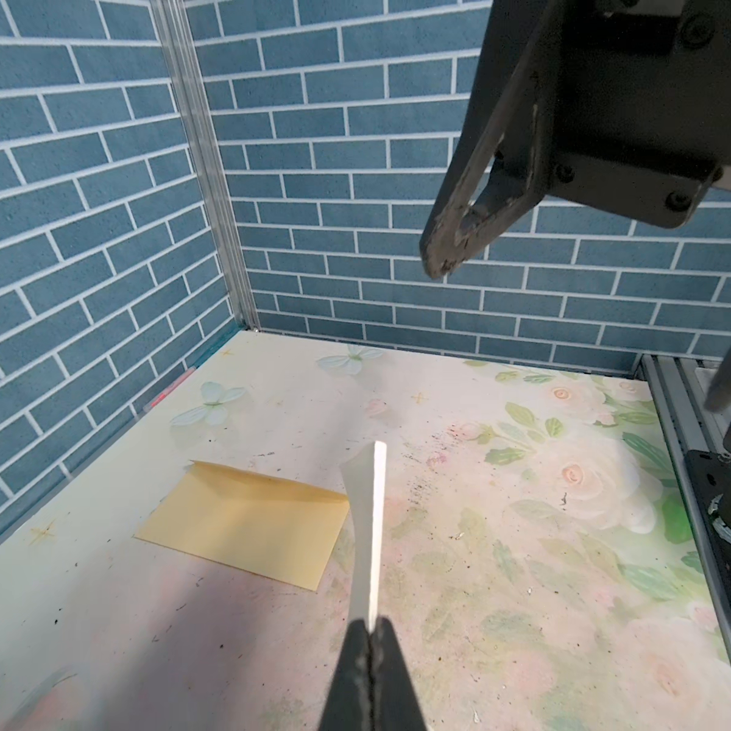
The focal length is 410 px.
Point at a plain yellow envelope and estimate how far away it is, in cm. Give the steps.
Location: (250, 521)
Endpoints: (229, 565), (256, 473)
Apparent span = √((256 - 229)² + (565 - 473)²) = 96 px
Actual span ≈ 10.9 cm
Distance from the camera = focal length × actual span / apparent span = 410 × 10.9 / 96 = 46.6 cm
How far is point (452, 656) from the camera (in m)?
0.343
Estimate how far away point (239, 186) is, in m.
0.719
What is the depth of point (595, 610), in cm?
36.4
